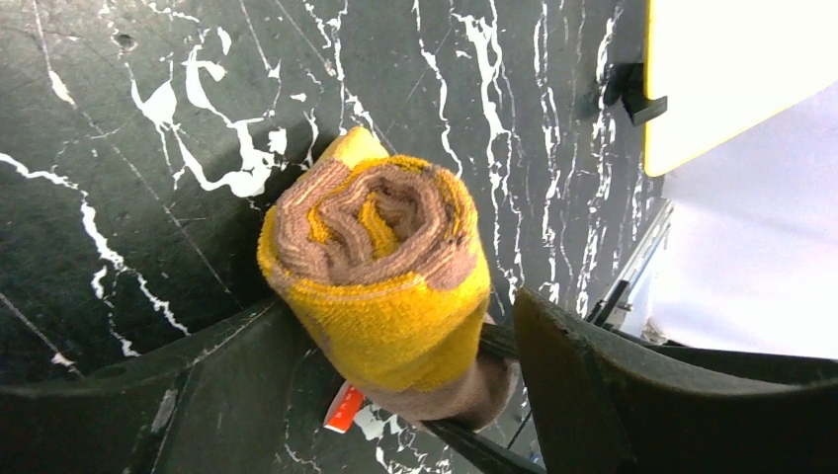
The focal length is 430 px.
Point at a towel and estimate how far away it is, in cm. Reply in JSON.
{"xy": [374, 266], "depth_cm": 10.6}
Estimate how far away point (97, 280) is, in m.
0.103
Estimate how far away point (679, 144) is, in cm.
37.8
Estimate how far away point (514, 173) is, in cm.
25.1
